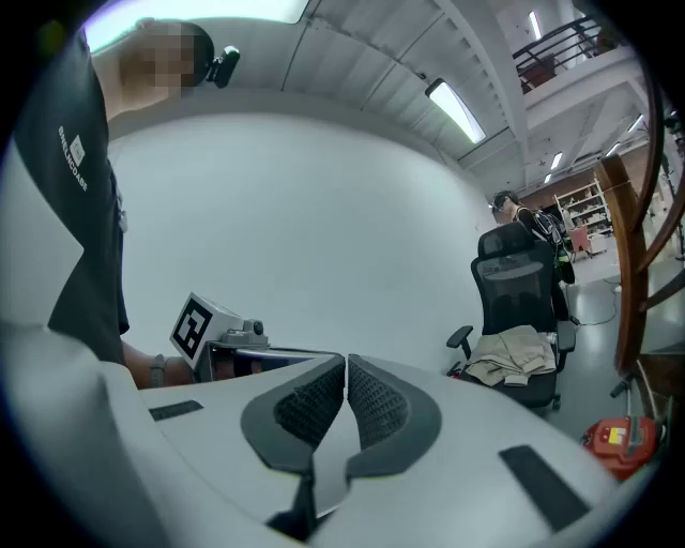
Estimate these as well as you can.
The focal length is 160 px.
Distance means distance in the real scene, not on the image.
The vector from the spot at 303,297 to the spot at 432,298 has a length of 790mm.
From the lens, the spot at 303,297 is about 581mm away.
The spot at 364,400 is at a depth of 80mm.
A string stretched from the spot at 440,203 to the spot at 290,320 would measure 1529mm.
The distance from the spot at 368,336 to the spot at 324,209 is 602mm.
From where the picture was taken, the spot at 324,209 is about 702mm away.
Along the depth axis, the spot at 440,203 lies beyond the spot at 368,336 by 618mm.
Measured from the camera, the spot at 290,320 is 542mm away.
